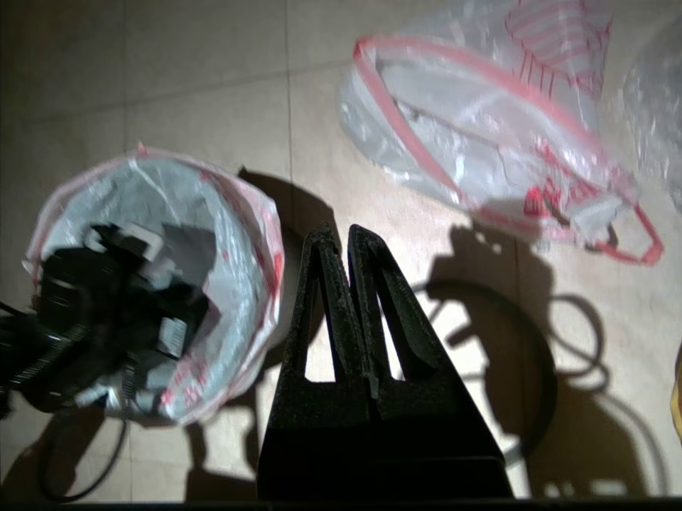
Seen from the camera, the surface at (355, 152) lies further off than the surface at (138, 180) by about 0.232 m.
The depth at the surface at (558, 307) is 0.582 m.
The surface at (600, 442) is at a depth of 0.560 m.
In this image, the depth of the surface at (118, 127) is roughly 0.759 m.
